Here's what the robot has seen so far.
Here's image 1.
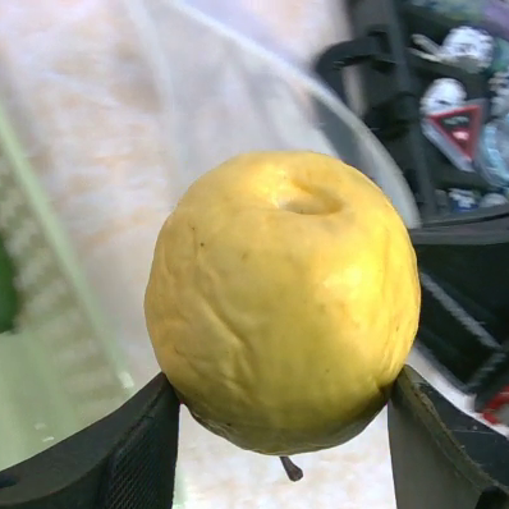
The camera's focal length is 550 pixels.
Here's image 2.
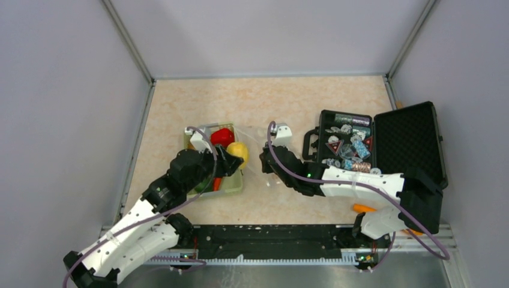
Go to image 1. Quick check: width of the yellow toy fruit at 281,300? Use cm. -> 6.3 cm
